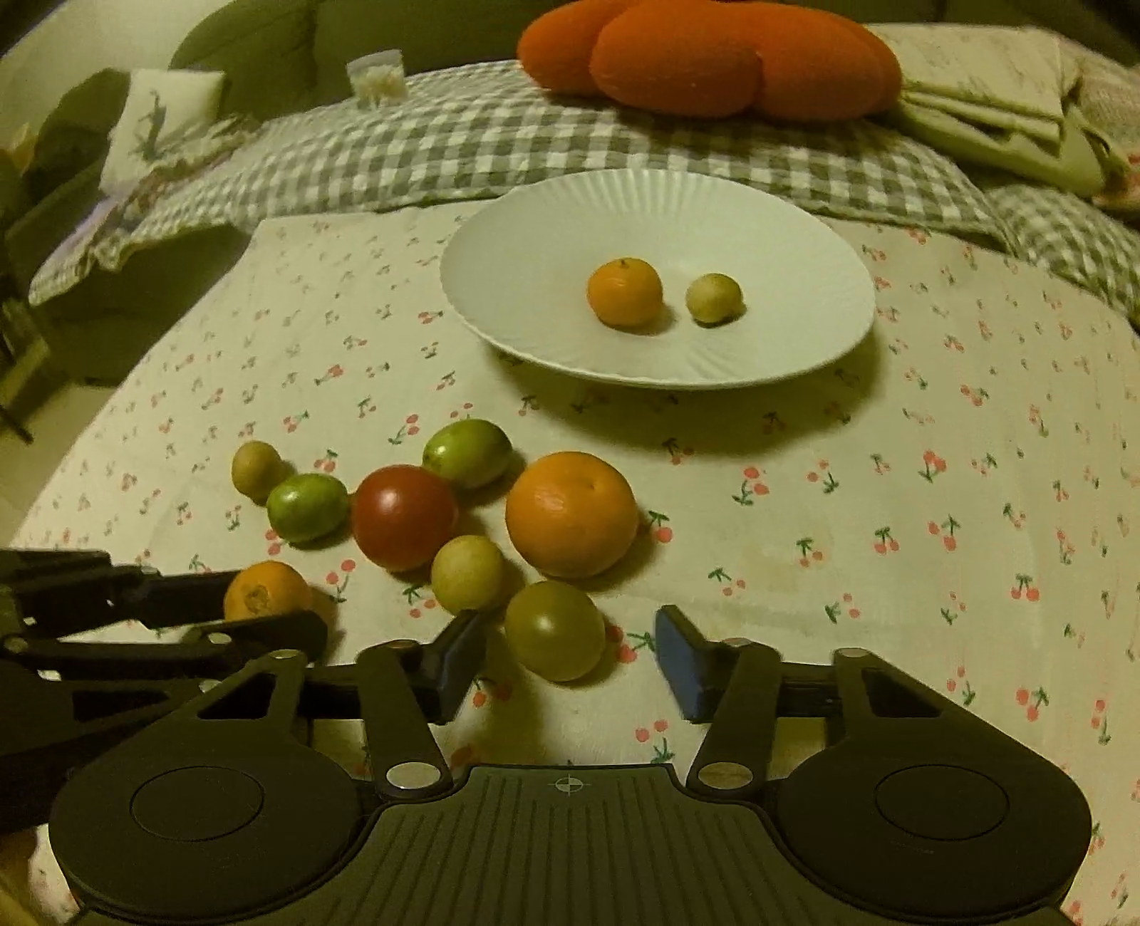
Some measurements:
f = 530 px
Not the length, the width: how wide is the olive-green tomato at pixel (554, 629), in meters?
0.031 meters

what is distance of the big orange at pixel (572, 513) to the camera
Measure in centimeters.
15.9 centimeters

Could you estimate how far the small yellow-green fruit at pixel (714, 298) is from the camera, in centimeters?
24.0 centimeters

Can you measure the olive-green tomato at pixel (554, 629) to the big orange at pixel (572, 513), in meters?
0.035 meters

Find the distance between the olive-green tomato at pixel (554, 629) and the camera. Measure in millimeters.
145 millimeters

